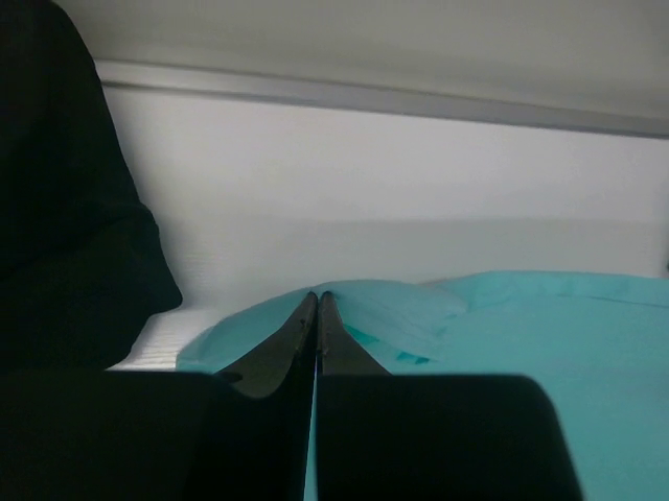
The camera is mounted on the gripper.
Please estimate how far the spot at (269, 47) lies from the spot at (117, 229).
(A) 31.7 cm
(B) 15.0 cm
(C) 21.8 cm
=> (C)
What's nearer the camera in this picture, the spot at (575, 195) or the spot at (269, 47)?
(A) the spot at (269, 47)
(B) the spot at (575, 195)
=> (A)
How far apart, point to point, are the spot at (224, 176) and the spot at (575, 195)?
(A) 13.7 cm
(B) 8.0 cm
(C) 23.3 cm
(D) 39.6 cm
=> (D)
